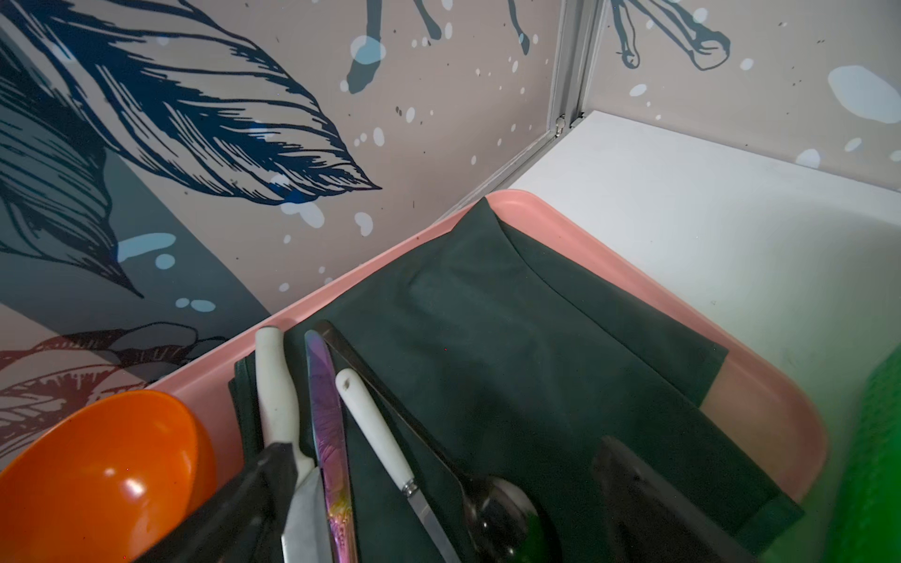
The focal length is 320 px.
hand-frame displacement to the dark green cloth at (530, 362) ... 5 centimeters to the right / 5 centimeters down / 9 centimeters forward
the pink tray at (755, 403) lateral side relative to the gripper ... right
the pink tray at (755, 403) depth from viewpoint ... 18 centimeters
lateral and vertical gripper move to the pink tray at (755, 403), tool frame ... 18 centimeters to the right / 6 centimeters down
